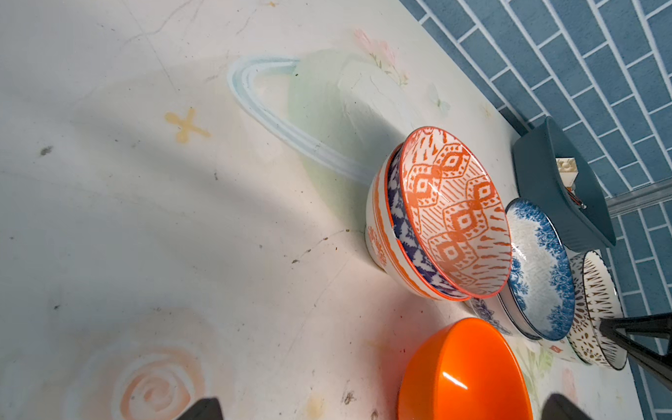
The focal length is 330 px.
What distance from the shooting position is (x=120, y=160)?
0.600 feet

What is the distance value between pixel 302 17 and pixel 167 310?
255mm

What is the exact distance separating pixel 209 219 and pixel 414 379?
0.152 meters

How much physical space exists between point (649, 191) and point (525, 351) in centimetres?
61.6

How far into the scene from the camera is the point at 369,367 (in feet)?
0.740

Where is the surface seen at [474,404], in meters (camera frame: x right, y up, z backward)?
(0.109, -0.142, -0.243)

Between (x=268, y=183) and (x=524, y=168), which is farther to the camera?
(x=524, y=168)

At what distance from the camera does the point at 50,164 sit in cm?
16.6

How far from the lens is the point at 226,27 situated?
252mm

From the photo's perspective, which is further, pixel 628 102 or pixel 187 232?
pixel 628 102

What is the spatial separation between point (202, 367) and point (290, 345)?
4.8cm

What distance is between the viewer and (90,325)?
15.5 centimetres

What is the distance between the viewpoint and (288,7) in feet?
0.989

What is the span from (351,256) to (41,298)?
0.162 metres

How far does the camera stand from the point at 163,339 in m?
0.167

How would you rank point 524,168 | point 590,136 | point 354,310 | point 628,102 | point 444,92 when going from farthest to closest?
point 590,136, point 628,102, point 524,168, point 444,92, point 354,310

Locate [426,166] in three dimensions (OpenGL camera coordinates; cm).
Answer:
(7.4, 3.2, -25.9)

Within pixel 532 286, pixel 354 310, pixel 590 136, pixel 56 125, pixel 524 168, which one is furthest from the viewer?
pixel 590 136

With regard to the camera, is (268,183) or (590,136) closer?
(268,183)

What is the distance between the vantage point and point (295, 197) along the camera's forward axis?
0.237 m

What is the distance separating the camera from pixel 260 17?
0.277 metres

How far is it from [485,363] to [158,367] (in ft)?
0.692

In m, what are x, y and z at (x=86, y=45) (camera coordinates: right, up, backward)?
(-0.127, 0.080, -0.192)
